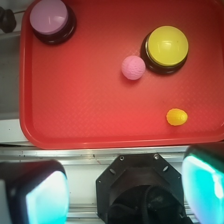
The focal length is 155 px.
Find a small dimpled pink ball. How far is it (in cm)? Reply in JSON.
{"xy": [133, 67], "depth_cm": 25.7}
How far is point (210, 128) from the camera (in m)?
0.29
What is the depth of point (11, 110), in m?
0.28
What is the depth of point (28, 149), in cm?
27.6
